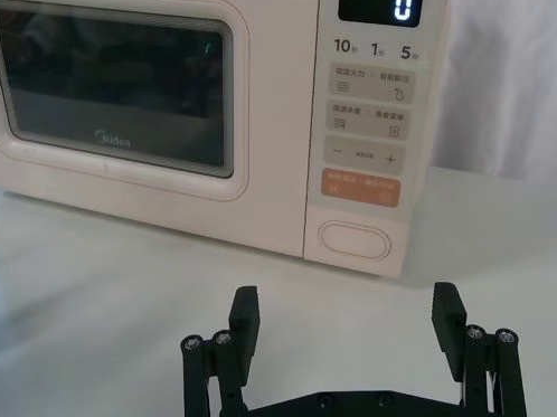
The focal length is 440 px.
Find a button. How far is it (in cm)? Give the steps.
Pixel: (349, 238)
Edge pixels: (317, 233), (390, 246)
Span in pixels = √((390 - 317)² + (246 - 233)²) = 74 px
Real span ≈ 5.8 cm
Distance from the camera = focal length · real span / span in pixels = 440 · 5.8 / 74 = 34.5 cm
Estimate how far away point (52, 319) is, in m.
0.303
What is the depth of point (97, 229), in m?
0.401
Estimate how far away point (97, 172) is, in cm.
39.1
